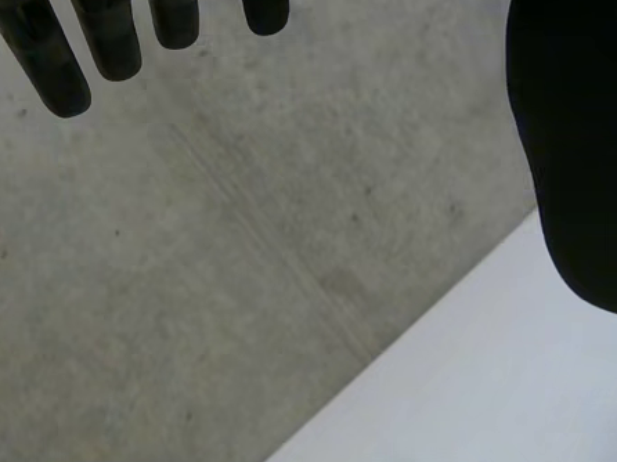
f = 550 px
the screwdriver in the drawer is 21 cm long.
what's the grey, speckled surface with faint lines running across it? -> looks like a concrete floor
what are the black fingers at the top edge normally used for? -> gripping and holding things
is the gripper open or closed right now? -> it's open, with a wide gap between its black parts.
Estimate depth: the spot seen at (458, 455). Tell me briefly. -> The spot seen at (458, 455) is at a depth of 0.403m.
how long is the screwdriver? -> the screwdriver is 21 cm long.
